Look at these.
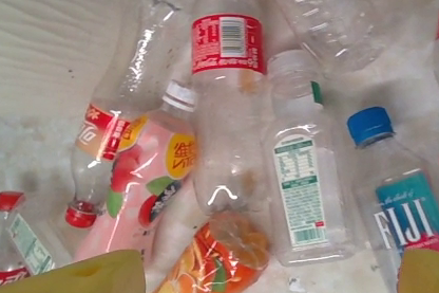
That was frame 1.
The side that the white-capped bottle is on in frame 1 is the right.
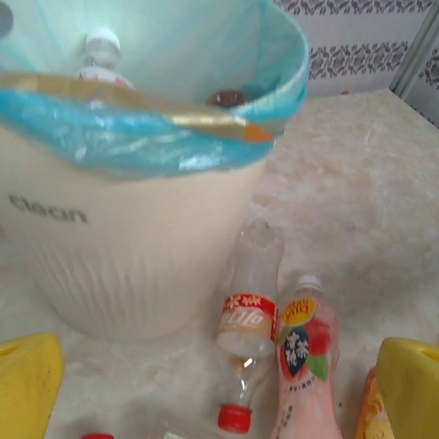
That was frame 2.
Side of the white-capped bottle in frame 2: left.
